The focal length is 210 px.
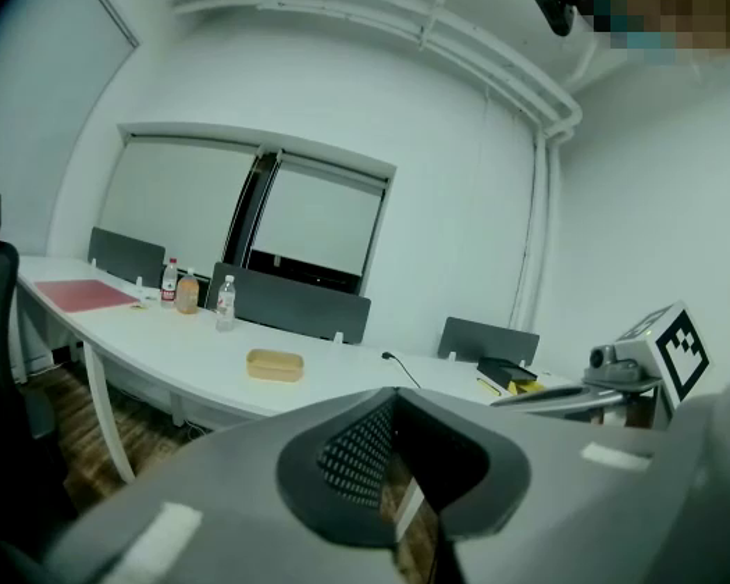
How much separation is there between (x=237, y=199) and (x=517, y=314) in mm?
1980

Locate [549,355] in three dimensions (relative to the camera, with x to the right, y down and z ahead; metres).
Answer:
(1.333, 0.486, 1.162)

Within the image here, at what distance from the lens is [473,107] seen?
113.7 cm

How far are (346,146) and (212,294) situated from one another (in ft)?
3.474

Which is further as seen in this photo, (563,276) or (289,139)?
(563,276)

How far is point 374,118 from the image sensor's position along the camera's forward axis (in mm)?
1049

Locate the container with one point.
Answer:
(276,363)

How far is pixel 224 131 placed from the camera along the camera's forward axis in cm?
99.6

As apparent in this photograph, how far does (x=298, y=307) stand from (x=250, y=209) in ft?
2.371

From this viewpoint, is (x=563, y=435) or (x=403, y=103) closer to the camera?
(x=563, y=435)

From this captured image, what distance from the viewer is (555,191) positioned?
1.200 meters

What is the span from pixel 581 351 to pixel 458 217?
1.236 metres

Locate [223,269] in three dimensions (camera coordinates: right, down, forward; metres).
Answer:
(-0.699, -0.106, 0.947)

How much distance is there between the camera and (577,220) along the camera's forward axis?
1.060m

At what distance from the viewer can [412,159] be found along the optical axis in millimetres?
1101

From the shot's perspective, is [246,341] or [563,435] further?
[246,341]

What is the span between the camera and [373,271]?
111.2 cm

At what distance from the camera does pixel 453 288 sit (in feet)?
3.936
